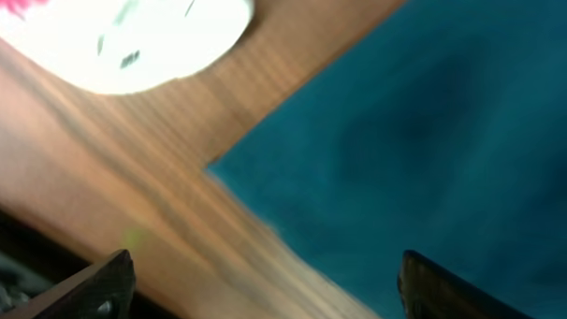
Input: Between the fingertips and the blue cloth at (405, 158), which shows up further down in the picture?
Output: The fingertips.
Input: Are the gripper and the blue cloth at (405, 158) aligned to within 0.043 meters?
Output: Nope.
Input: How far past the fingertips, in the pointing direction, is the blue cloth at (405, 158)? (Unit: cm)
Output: Approx. 6.2 centimeters.
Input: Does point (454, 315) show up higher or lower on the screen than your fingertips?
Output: Lower.
